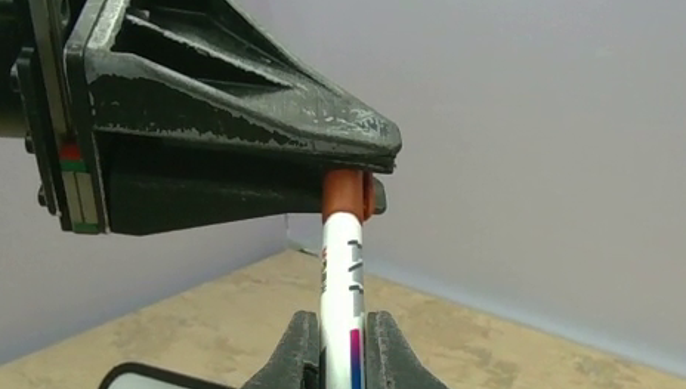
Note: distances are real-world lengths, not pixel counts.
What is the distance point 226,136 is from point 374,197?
0.043m

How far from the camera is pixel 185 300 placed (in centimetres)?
82.1

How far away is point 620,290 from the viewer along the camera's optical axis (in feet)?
2.123

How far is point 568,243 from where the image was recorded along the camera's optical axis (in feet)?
2.224

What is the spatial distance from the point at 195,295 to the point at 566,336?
465 mm

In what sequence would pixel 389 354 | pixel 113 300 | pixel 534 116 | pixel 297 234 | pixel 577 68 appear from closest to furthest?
pixel 389 354 → pixel 577 68 → pixel 534 116 → pixel 113 300 → pixel 297 234

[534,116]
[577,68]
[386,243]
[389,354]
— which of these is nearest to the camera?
[389,354]

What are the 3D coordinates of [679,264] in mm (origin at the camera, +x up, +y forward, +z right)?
(-66, 600, 320)

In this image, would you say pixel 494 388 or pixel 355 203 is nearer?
pixel 355 203

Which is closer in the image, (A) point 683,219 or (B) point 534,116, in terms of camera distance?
(A) point 683,219

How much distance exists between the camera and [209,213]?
0.185m

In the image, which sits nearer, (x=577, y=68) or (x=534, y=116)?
(x=577, y=68)

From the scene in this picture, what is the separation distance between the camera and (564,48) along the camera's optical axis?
635 mm

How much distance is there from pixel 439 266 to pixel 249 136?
66.9 cm

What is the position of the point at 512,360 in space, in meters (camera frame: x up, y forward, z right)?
(-0.171, 0.647, 0.175)

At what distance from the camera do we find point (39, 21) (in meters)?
0.153

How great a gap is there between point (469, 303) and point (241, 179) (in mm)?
643

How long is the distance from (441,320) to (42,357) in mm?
453

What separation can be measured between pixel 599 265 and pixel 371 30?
0.383 metres

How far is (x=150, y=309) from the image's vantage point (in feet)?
2.647

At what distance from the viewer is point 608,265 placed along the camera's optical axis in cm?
65.0

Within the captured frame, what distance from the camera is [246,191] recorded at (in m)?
0.180

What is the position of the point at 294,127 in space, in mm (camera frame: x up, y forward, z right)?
(17, 169, -12)
